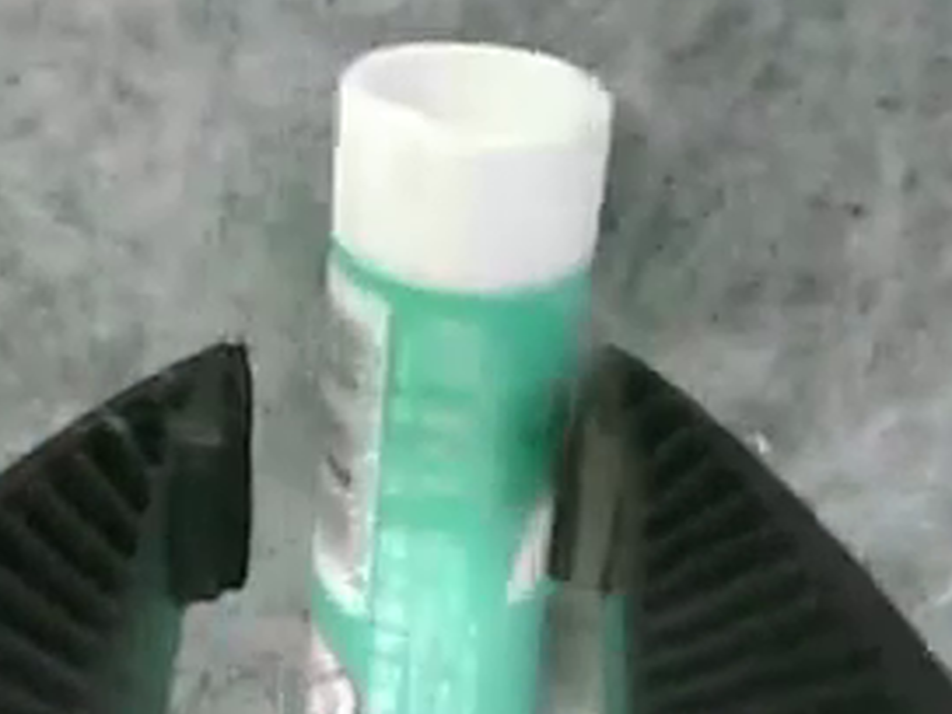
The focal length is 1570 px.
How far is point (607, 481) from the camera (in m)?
0.116
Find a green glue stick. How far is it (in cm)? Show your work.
Pixel: (456, 362)
Opposite edges: (317, 508), (551, 523)
Apparent size = sqrt((551 - 317)**2 + (523 - 508)**2) = 234 px
Physical size ~ 1.8 cm
Distance = focal length * physical size / apparent size = 1570 * 1.8 / 234 = 12.1 cm
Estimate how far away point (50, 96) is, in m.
0.128
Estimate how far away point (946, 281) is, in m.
0.132
